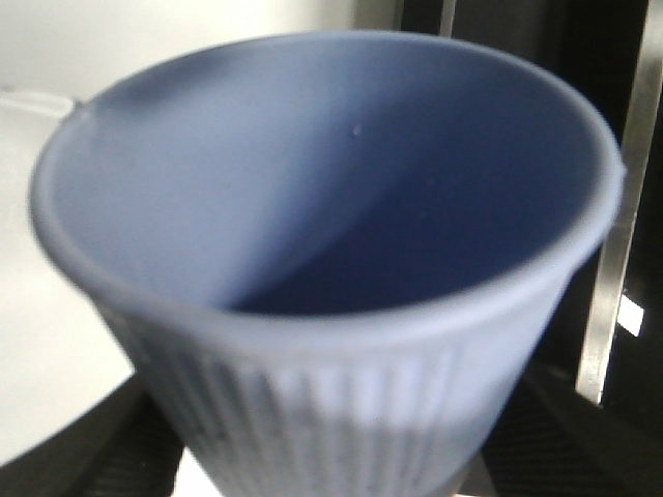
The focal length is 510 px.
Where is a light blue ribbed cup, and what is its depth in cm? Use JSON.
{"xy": [327, 233], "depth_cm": 13.0}
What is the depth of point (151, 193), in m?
0.095
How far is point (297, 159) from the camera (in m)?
0.118
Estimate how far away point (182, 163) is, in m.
0.100
